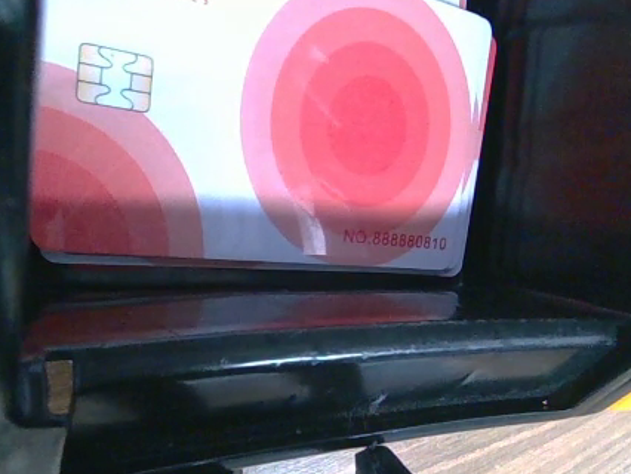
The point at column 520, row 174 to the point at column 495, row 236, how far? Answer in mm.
15 millimetres
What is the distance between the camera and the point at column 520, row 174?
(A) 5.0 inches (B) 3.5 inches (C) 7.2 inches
(A) 5.0 inches
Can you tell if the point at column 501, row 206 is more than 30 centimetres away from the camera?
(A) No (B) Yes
(A) No
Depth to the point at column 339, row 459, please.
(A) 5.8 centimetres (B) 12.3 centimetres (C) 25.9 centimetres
(B) 12.3 centimetres
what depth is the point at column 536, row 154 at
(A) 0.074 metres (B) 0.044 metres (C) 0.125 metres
(C) 0.125 metres
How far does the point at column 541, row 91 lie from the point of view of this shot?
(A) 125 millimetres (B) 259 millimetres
(A) 125 millimetres
